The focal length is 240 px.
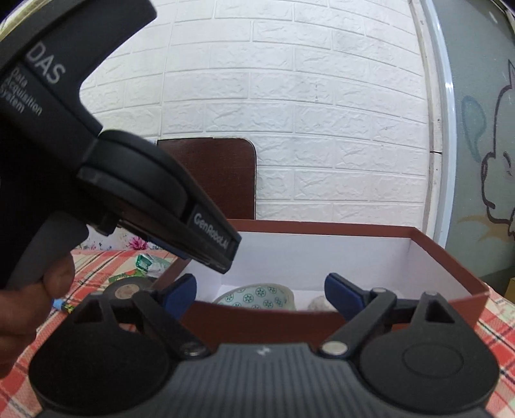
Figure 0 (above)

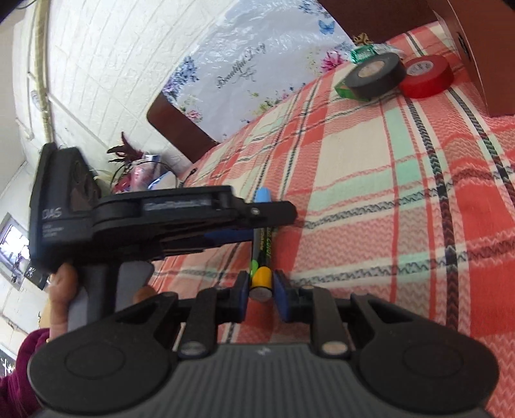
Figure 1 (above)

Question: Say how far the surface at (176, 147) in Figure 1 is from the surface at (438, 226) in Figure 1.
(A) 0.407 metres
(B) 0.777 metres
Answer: (B)

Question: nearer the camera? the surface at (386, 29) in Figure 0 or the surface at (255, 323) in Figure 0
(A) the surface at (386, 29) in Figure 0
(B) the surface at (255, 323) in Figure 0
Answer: (B)

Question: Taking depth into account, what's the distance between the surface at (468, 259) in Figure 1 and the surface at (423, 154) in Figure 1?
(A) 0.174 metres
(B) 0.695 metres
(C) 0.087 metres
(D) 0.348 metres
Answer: (C)

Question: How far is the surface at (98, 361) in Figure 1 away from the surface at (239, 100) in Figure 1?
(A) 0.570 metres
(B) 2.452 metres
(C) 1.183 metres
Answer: (A)

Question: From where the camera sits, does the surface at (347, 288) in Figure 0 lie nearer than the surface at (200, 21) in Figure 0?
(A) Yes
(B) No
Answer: (A)

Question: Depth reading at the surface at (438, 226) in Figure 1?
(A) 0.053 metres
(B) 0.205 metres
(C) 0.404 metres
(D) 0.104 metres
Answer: (D)

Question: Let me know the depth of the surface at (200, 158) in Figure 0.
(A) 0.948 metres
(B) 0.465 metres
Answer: (B)

